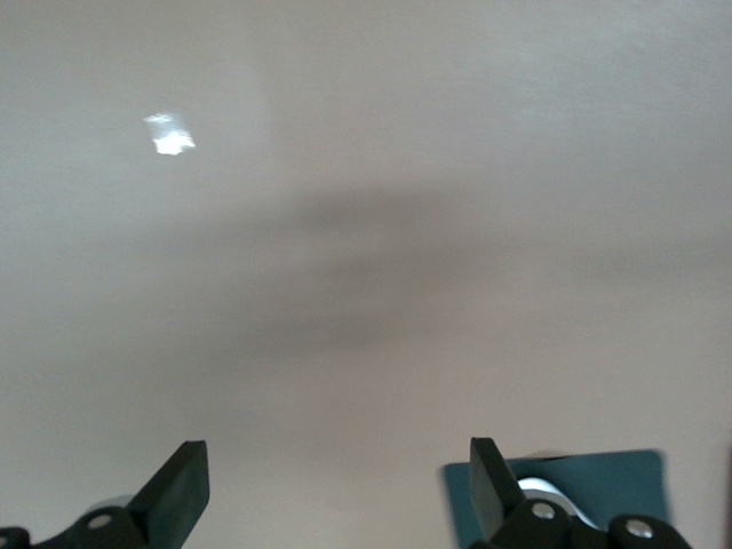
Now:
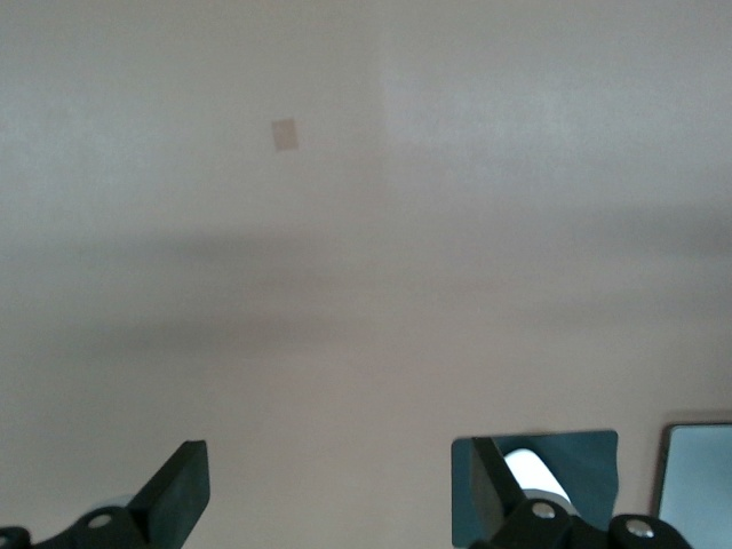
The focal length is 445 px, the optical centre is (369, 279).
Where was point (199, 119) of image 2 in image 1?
[78, 132]
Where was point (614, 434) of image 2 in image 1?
[656, 454]
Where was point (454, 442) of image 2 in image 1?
[442, 466]
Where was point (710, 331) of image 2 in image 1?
out of view
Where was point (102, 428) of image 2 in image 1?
[78, 461]
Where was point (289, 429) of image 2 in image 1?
[253, 458]
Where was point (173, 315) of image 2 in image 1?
[110, 347]
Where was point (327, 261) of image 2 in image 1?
[250, 273]
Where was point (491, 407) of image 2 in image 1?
[480, 427]
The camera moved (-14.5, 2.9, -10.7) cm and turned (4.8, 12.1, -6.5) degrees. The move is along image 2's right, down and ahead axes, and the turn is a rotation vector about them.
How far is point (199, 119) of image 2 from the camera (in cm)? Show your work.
Same point in image 1: (78, 132)
Lens distortion: small
With the camera's turn undone = (78, 132) rotated by (-4.8, -12.1, 6.5) degrees = (-47, 108)
Parallax in x = -47 - 199 = -246 px
Pixels from centre = -47 - 369 = -416 px
Depth = (focal length * move right - pixels from centre * move ahead) / parallax = (445 * (-14.5) - (-416) * (-10.7)) / (-246) = (-6452.5 - 4451.2) / (-246) = -10903.7 / (-246) = 44.3 cm
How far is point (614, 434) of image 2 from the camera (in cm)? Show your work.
Same point in image 1: (656, 454)
Lens distortion: small
With the camera's turn undone = (656, 454) rotated by (-4.8, -12.1, 6.5) degrees = (524, 503)
Parallax in x = 524 - 614 = -90 px
Pixels from centre = 524 - 369 = 155 px
Depth = (focal length * move right - pixels from centre * move ahead) / parallax = (445 * (-14.5) - 155 * (-10.7)) / (-90) = (-6452.5 - (-1658.5)) / (-90) = -4794 / (-90) = 53.3 cm
